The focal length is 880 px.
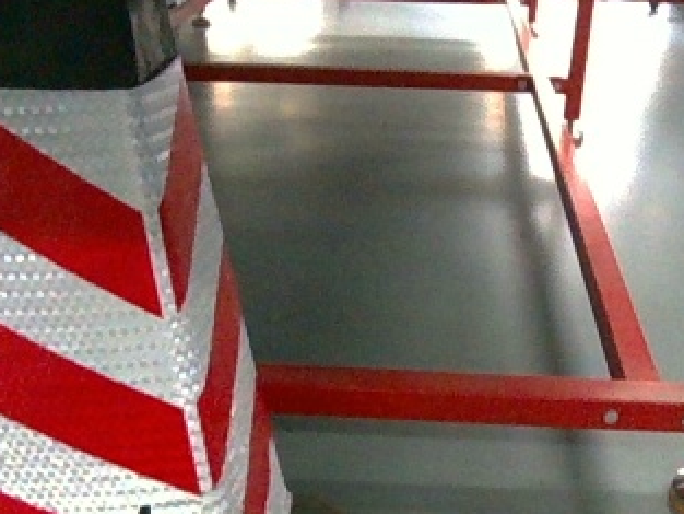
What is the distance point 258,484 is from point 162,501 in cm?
11.0

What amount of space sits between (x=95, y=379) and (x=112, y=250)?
87 millimetres

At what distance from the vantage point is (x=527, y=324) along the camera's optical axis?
4.193 ft

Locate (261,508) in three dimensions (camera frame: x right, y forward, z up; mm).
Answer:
(-64, 682, -199)

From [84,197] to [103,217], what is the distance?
1.5cm

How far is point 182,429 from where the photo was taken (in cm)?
57.1

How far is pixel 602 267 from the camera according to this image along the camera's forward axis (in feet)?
3.725

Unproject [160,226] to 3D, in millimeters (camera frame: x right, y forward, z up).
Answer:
(-107, 533, 17)

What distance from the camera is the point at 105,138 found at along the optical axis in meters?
0.517

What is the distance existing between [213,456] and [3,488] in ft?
0.466

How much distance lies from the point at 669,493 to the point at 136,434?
637mm

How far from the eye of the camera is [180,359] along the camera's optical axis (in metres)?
0.558

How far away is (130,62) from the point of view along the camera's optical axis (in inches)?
20.01

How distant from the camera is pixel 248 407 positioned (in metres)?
0.673

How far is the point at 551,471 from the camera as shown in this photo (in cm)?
98.0

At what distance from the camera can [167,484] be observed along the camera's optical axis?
0.584m

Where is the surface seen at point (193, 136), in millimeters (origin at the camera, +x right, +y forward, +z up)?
(-97, 597, 77)
